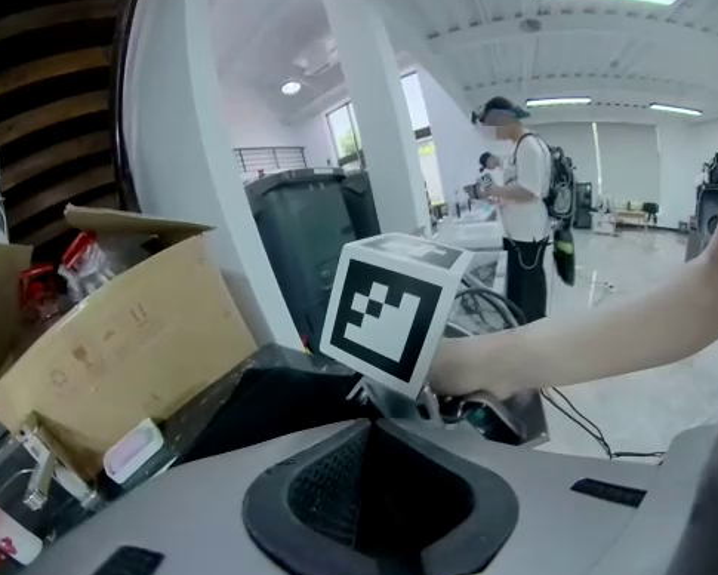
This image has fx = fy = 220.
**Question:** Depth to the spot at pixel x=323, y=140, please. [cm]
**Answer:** ~574.1 cm

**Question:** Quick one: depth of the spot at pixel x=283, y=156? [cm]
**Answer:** ~571.3 cm

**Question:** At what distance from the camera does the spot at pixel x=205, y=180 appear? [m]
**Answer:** ~0.610 m

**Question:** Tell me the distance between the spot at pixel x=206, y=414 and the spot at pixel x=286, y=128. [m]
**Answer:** ~7.473 m

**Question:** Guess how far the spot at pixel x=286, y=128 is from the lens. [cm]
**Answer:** ~570.3 cm

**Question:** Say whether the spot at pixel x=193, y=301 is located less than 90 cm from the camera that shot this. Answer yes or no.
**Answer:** Yes

